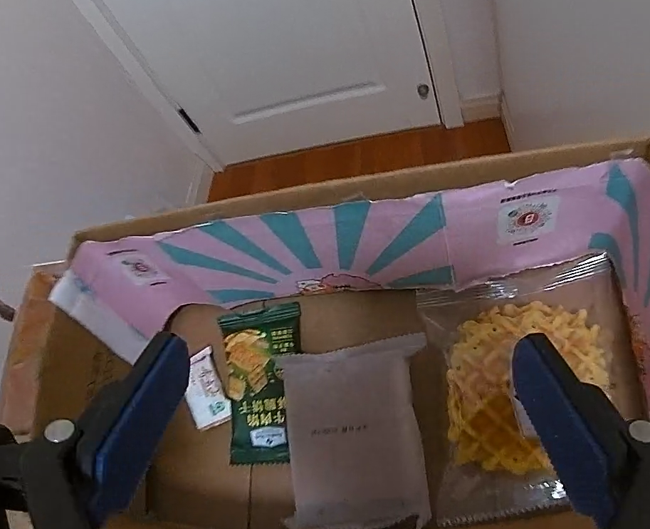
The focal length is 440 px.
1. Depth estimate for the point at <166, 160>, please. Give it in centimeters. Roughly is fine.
The camera is 129cm from the point at <166, 160>.
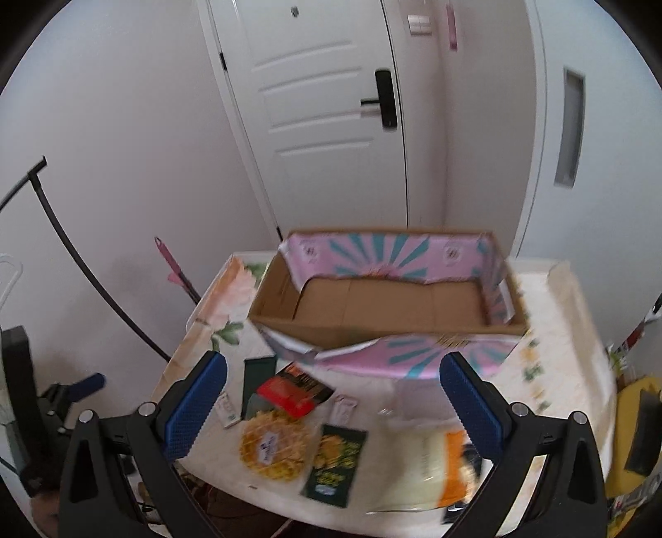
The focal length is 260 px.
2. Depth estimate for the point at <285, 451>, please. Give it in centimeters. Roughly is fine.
The camera is 24cm from the point at <285, 451>.
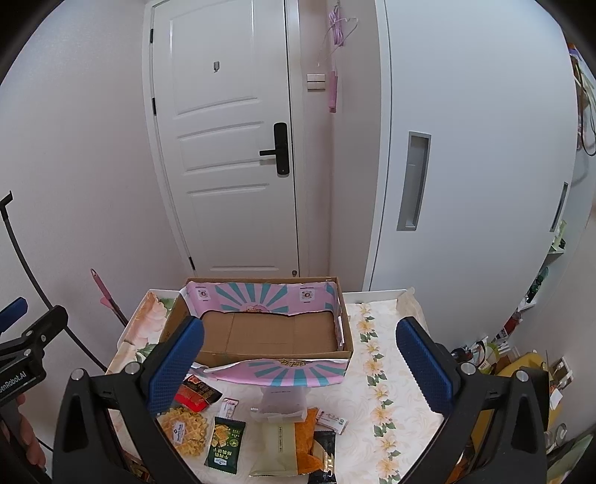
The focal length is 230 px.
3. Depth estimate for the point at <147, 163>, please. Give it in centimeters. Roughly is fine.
The camera is 101cm from the point at <147, 163>.
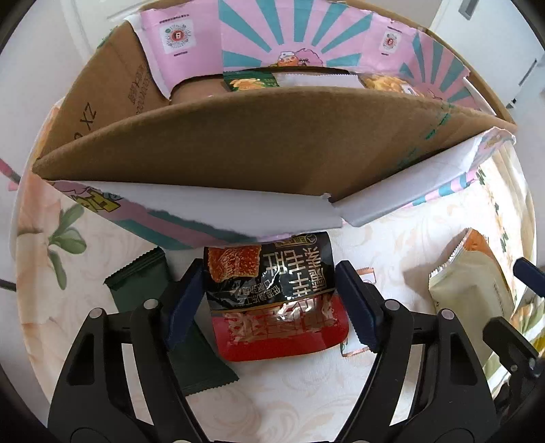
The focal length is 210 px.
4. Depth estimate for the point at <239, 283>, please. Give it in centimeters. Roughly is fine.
The camera is 10cm from the point at <239, 283>.
